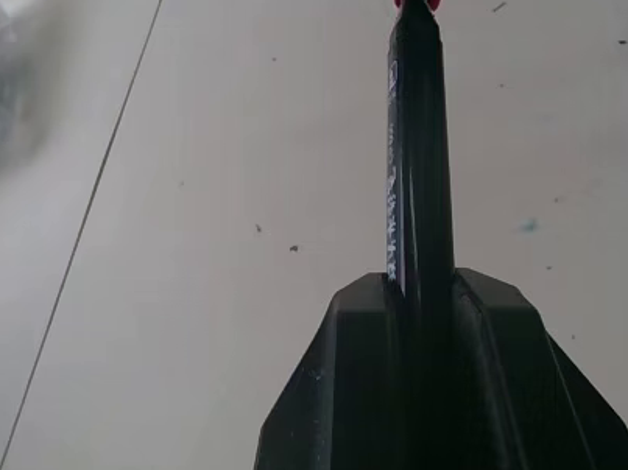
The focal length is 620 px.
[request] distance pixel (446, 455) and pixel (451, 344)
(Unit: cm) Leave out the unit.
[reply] 1.4
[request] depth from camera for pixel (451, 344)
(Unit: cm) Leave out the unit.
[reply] 8.1
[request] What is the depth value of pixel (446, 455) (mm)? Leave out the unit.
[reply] 74
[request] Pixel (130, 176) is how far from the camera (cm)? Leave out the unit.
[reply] 29.1
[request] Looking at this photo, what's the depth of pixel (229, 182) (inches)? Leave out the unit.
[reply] 9.9
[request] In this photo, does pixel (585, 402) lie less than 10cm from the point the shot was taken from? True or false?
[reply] true
